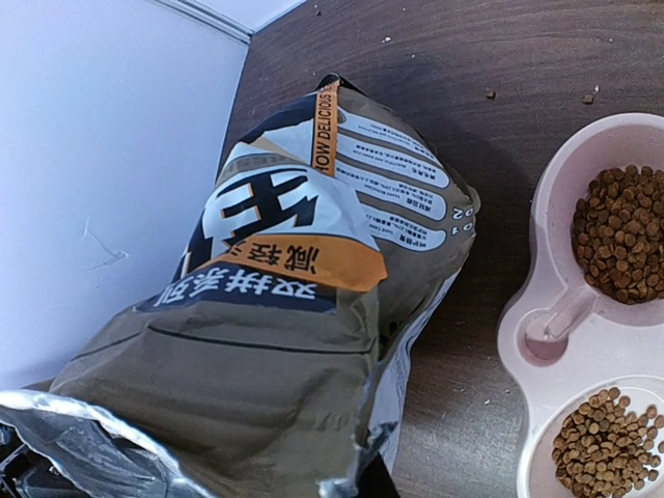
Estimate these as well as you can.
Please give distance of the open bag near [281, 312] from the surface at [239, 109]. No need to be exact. about 60 centimetres
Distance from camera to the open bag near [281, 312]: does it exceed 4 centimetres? yep
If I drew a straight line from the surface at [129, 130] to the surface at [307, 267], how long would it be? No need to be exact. about 61 centimetres
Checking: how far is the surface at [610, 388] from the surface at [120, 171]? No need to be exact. about 71 centimetres
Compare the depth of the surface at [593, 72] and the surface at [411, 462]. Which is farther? the surface at [411, 462]
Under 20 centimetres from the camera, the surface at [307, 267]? yep
